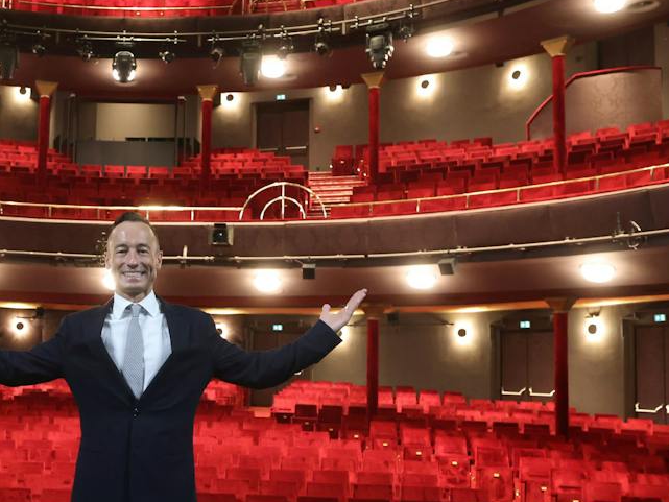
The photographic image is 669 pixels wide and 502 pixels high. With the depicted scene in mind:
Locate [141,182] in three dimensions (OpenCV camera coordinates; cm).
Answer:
(-406, -146, 1654)

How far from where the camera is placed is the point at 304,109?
71.7 feet

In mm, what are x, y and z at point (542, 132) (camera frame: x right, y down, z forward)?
(4254, -2517, 19235)

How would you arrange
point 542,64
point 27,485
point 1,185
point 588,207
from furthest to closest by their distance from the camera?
point 542,64 → point 1,185 → point 588,207 → point 27,485

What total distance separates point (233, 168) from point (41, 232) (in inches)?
286

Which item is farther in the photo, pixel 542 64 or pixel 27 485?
pixel 542 64

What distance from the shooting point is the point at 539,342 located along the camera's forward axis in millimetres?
18415

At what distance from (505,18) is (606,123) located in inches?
166

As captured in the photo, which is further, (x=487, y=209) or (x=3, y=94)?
(x=3, y=94)

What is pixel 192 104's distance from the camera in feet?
71.8

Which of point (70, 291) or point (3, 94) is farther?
point (3, 94)

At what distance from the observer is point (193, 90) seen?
18312 mm

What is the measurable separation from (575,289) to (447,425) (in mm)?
3004

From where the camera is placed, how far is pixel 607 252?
40.7 ft

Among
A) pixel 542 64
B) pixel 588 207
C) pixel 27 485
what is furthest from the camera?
pixel 542 64

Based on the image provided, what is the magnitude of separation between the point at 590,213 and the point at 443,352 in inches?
296

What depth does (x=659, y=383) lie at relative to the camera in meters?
16.7

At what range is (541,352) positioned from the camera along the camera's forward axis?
18.4m

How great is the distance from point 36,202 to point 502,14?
28.7ft

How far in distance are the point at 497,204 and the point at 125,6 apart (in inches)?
439

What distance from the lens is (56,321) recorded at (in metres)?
18.9

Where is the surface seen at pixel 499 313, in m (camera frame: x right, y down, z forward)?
(3.41, 1.42, 18.89)

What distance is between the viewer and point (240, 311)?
17025 mm
